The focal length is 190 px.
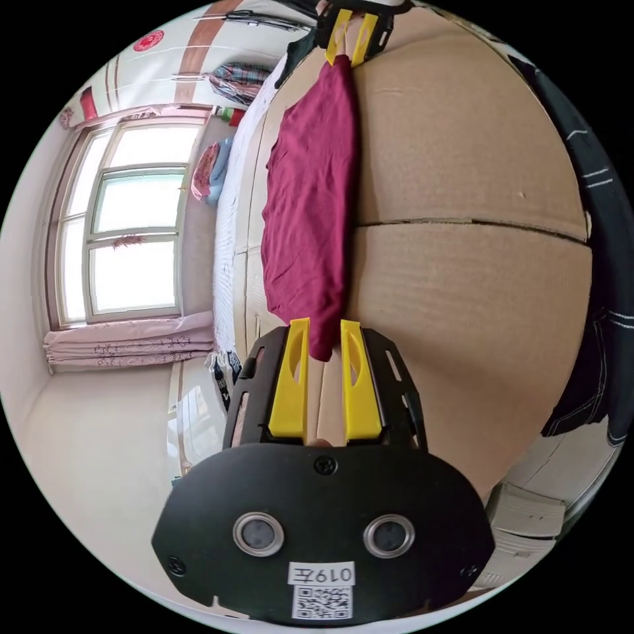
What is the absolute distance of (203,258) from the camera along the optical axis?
334.0 centimetres

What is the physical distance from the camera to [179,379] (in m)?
2.827

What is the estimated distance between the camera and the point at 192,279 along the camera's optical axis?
334.1cm

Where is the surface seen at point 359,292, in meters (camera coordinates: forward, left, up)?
(0.336, -0.070, 0.055)

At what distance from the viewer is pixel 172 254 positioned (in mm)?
3230

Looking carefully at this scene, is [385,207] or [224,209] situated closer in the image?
[385,207]

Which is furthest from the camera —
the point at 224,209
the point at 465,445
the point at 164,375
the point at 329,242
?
the point at 164,375

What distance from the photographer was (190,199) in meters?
2.813

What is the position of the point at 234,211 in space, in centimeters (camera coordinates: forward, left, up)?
(156.1, 88.2, 111.8)

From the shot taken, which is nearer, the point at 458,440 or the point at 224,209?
the point at 458,440

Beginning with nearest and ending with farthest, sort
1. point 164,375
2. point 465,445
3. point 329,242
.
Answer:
point 465,445
point 329,242
point 164,375

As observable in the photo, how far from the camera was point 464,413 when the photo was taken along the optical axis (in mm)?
199

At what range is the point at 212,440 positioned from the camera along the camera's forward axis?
178.0cm

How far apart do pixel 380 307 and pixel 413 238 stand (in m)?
0.123

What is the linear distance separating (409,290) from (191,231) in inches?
173.31

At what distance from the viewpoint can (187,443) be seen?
1661 mm

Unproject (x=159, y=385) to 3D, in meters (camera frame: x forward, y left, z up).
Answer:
(2.637, 3.116, -1.213)

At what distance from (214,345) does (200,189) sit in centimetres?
303.5

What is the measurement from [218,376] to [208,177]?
328.9 cm

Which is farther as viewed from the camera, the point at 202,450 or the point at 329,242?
the point at 202,450

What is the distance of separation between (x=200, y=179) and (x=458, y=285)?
395.8 cm

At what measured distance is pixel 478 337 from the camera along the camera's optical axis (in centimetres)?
18.5

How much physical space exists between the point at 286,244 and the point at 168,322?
402.6 centimetres
